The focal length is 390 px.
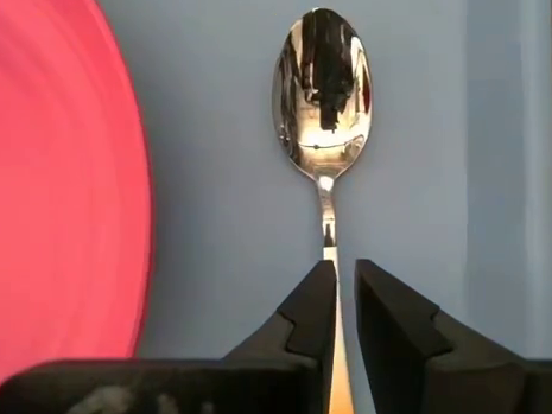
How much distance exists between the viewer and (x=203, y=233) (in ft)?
0.44

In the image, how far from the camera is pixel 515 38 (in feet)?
0.43

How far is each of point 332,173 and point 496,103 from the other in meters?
0.07

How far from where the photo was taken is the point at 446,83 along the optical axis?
0.13 meters

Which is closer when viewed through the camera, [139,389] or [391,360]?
[139,389]

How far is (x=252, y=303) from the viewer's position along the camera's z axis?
130mm

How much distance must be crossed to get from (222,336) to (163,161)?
6.3 centimetres

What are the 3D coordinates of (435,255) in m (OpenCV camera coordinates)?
(0.055, 0.017, 0.127)

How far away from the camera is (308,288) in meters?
0.08

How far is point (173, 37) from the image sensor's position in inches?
5.50

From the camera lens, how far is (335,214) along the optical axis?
0.13 meters

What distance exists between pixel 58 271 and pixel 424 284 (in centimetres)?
12.1

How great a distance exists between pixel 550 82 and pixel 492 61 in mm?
22

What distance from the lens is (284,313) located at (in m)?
0.07

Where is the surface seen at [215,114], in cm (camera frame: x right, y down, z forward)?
(-2.1, -3.2, 13.7)

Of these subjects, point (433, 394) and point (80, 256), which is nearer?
point (433, 394)

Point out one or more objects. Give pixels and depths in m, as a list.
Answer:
- tray (433, 174): 0.129 m
- spoon (323, 127): 0.123 m

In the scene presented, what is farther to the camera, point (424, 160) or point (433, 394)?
point (424, 160)
